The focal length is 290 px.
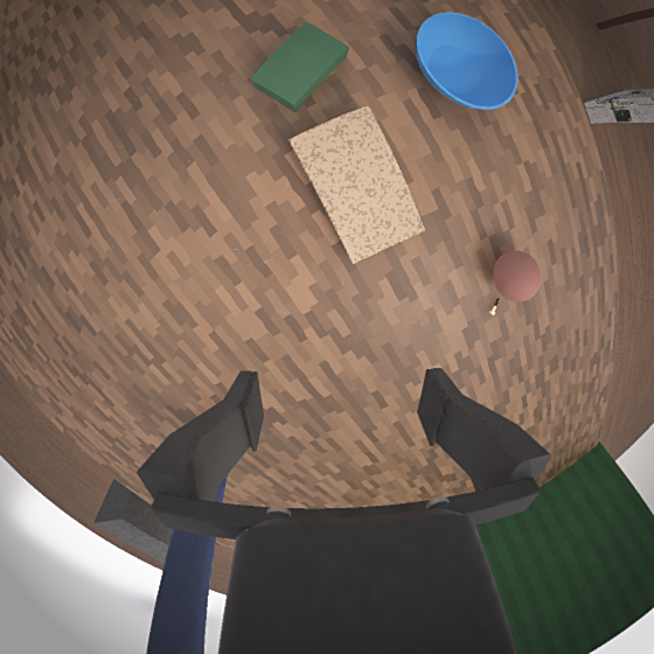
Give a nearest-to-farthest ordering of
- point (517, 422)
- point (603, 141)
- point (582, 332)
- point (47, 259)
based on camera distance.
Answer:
point (47, 259) < point (582, 332) < point (517, 422) < point (603, 141)

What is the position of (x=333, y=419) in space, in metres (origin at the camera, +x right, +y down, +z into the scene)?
(0.010, 0.141, 0.431)

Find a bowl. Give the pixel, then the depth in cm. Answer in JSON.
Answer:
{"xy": [466, 61], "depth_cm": 21.3}

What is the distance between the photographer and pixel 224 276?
32.3 cm

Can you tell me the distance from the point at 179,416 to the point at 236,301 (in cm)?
22.9

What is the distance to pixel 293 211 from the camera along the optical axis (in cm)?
29.7

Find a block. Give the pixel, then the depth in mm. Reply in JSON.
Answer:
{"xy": [299, 65], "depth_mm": 201}

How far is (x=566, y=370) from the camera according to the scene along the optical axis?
0.434 meters

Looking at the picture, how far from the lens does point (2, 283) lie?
0.284 m

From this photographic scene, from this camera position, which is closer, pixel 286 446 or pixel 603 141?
pixel 286 446

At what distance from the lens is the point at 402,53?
8.50 inches

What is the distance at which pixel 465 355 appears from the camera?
39.4 cm

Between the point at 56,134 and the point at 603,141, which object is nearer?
the point at 56,134

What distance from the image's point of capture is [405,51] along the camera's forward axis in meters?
0.215

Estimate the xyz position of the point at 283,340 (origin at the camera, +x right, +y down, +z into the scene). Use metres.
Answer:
(-0.055, 0.017, 0.365)

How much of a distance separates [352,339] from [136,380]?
33.2cm

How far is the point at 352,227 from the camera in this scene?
280 mm

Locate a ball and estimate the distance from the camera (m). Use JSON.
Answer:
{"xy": [516, 276], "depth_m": 0.283}

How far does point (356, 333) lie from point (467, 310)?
0.154 meters

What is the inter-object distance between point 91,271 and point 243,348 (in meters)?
0.242

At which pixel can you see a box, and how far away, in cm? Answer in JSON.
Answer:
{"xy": [359, 182], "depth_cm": 26.0}
